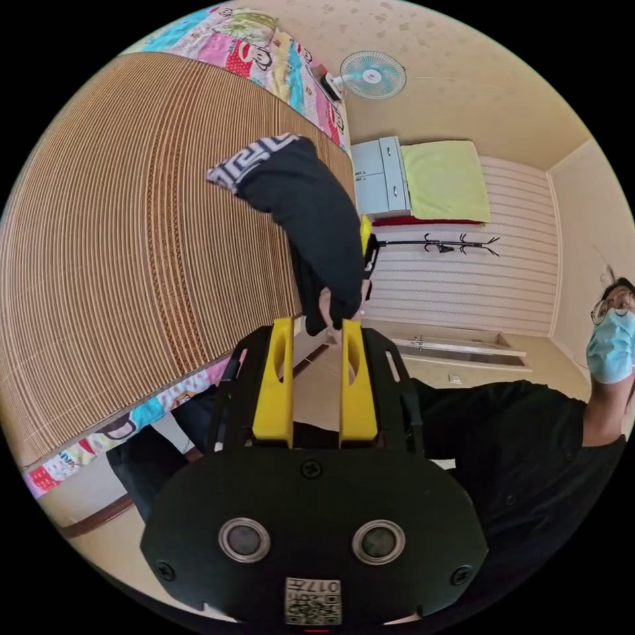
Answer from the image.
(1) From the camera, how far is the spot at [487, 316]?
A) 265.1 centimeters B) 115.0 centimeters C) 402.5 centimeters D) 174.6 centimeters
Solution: D
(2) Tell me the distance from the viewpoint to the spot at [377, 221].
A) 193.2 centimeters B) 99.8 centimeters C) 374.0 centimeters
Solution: A
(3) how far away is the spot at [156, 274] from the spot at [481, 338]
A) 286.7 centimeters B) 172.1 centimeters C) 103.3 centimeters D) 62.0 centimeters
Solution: A
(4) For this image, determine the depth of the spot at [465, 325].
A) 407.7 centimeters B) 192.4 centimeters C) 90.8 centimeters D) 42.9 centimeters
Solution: B
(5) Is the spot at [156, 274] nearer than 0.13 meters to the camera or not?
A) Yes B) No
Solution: B
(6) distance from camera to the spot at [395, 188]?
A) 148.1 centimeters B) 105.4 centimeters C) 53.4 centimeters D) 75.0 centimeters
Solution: A
